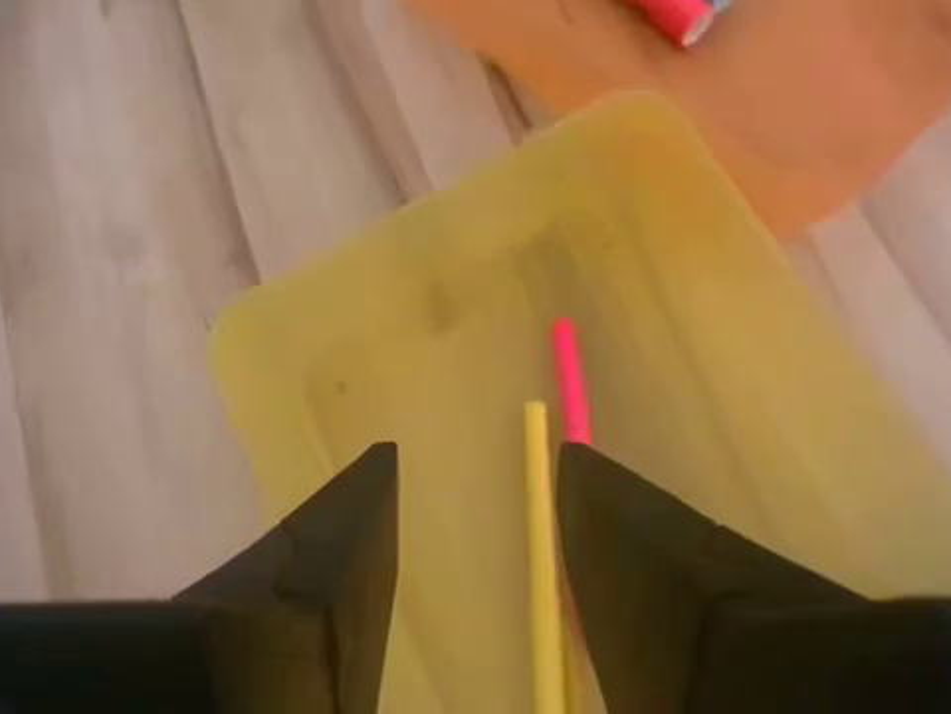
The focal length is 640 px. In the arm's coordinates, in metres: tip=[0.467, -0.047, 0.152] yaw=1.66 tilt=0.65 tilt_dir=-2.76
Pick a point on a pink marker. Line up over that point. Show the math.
Pink marker: at (569, 383)
Spot straight below the gripper: (532, 505)
Error right in the image ≈ 0.017 m
Error up in the image ≈ 0.049 m
Image right, in the arm's axes = (cos(yaw), sin(yaw)) = (cos(1.66), sin(1.66)) = (-0.089, 0.996)
Image up, in the arm's axes = (-sin(yaw), cos(yaw)) = (-0.996, -0.089)
Move = error right · image right + error up · image up = 0.017 · (-0.089, 0.996) + 0.049 · (-0.996, -0.089) = (-0.050, 0.013) m
Target = tip + move = (0.467, -0.047) + (-0.050, 0.013) = (0.417, -0.034) m
Distance to move = √((-0.050)² + 0.013²) = 0.052 m
Lined up before the move (within 0.02 m)? 0.052 ≥ 0.02, so no
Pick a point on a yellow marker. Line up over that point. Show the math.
Yellow marker: at (537, 526)
Spot straight below the gripper: (532, 505)
Error right in the image ≈ 0.002 m
Error up in the image ≈ -0.009 m
Image right, in the arm's axes = (cos(yaw), sin(yaw)) = (cos(1.66), sin(1.66)) = (-0.089, 0.996)
Image up, in the arm's axes = (-sin(yaw), cos(yaw)) = (-0.996, -0.089)
Move = error right · image right + error up · image up = 0.002 · (-0.089, 0.996) + (-0.009) · (-0.996, -0.089) = (0.009, 0.003) m
Target = tip + move = (0.467, -0.047) + (0.009, 0.003) = (0.476, -0.044) m
Distance to move = √(0.009² + 0.003²) = 0.009 m
Lined up before the move (within 0.02 m)? 0.009 < 0.02, so yes
